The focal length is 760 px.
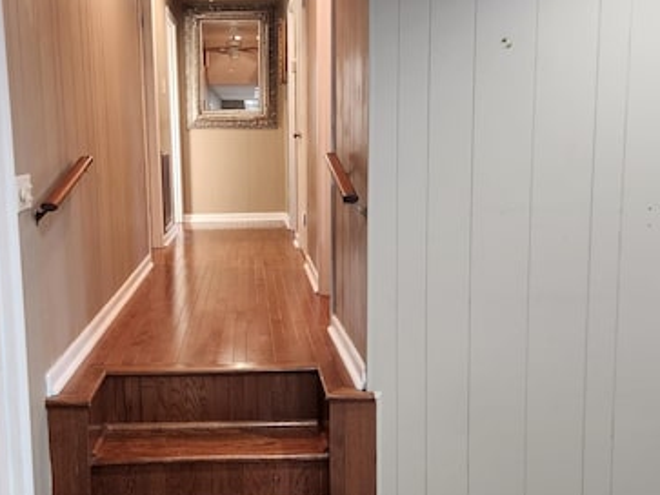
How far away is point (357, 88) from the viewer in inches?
109

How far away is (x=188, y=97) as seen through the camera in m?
7.58

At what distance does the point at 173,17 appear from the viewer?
719cm

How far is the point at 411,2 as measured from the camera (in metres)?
2.40

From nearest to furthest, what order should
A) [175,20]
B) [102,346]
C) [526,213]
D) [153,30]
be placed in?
[526,213] → [102,346] → [153,30] → [175,20]

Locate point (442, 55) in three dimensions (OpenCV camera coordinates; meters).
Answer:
(0.35, -0.60, 2.43)

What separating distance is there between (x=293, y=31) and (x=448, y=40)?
3.96 metres

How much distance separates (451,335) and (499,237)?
35 cm

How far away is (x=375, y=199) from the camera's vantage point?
2465 millimetres

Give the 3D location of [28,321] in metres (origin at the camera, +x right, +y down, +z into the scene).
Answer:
(-0.93, 0.23, 2.28)

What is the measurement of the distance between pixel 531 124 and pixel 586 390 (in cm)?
90

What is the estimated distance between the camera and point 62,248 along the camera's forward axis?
2.76 metres

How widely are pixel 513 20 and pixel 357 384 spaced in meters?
1.28

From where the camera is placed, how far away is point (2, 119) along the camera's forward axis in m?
2.07

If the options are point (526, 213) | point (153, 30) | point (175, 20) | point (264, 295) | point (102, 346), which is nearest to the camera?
point (526, 213)

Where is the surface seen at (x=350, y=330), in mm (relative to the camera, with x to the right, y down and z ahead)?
(75, 320, 2959)

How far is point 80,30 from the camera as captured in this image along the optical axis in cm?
319

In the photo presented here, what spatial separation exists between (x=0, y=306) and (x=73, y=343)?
757mm

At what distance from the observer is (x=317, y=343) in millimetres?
3218

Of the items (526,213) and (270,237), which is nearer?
(526,213)

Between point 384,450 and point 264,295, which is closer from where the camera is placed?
point 384,450

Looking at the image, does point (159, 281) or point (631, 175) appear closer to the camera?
point (631, 175)

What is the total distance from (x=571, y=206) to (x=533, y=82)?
415mm
